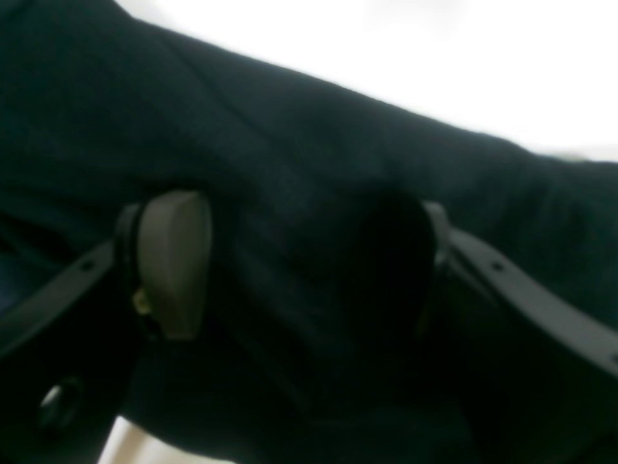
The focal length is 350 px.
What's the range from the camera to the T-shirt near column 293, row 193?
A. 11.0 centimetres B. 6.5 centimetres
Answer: A. 11.0 centimetres
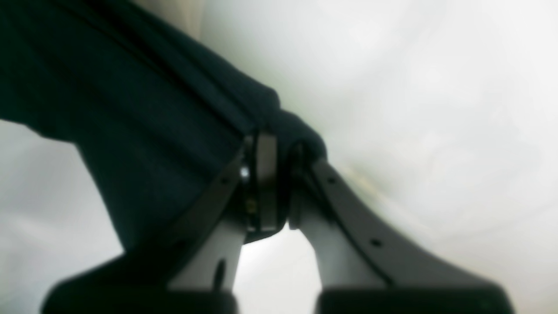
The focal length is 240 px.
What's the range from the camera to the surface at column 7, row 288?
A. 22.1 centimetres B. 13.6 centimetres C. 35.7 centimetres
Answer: C. 35.7 centimetres
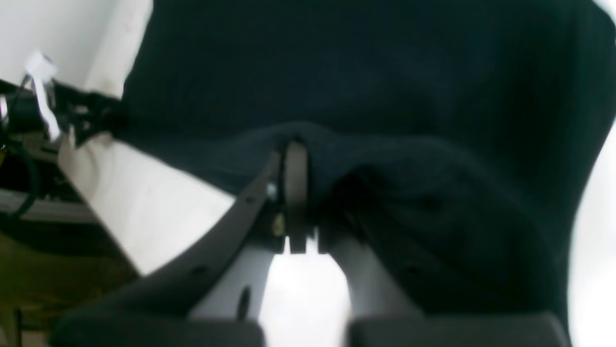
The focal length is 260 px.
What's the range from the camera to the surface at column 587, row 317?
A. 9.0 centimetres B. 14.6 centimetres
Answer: B. 14.6 centimetres
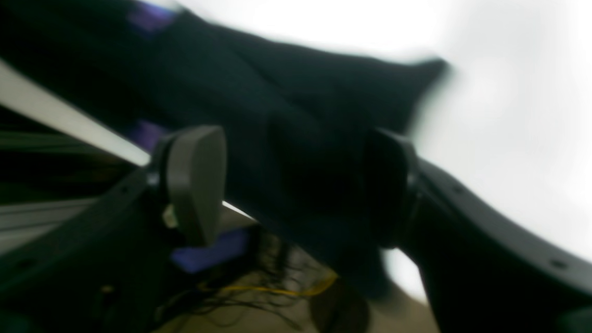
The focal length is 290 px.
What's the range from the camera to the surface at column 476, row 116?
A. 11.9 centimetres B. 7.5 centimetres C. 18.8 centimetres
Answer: C. 18.8 centimetres
